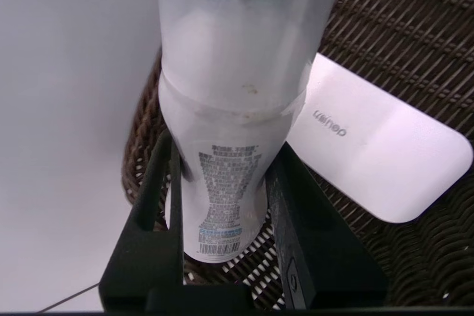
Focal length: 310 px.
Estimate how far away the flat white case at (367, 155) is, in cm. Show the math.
Physical size: about 6.2 cm
Endpoints: (346, 194), (399, 99)
Apparent size = sqrt((399 - 346)^2 + (194 - 99)^2) = 109 px
Distance = focal length * physical size / apparent size = 310 * 6.2 / 109 = 17.6 cm
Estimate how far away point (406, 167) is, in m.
0.16
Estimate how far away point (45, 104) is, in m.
0.19
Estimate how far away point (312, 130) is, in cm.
19.6
